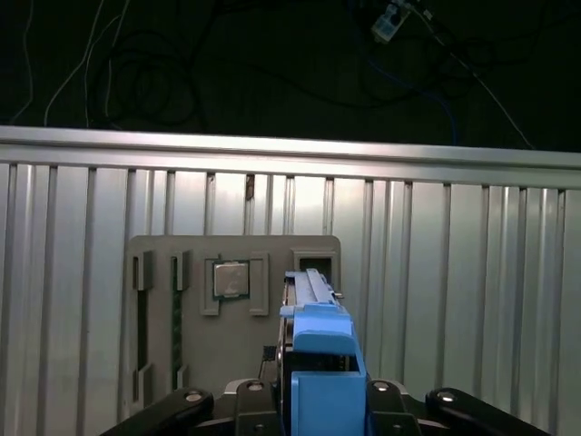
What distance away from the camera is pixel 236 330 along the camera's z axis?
0.35m

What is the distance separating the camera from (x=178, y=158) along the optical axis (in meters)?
0.36

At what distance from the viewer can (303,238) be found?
1.171 ft

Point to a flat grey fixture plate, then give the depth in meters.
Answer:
(181, 251), 0.334 meters

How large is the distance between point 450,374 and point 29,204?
0.46 m

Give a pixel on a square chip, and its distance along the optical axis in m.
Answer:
[230, 280], 0.344 m

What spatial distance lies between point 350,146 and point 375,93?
952 mm

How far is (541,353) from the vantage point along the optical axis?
365 mm

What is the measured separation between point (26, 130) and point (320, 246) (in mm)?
318

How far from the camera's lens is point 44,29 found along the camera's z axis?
48.10 inches

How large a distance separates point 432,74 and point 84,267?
1.23m

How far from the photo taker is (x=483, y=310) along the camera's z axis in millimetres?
365

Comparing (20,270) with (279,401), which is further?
(20,270)

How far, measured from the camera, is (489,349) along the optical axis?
1.193 feet

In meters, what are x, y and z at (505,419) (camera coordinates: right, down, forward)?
(0.058, 0.053, 0.096)

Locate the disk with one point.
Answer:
(314,300)

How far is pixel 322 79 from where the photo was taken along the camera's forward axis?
1211 millimetres

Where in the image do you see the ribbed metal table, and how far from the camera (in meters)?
[454, 272], 0.365 meters

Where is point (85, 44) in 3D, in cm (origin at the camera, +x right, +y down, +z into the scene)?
(-70.3, -61.0, 121.9)

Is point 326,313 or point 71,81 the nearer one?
point 326,313

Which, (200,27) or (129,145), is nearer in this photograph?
(129,145)
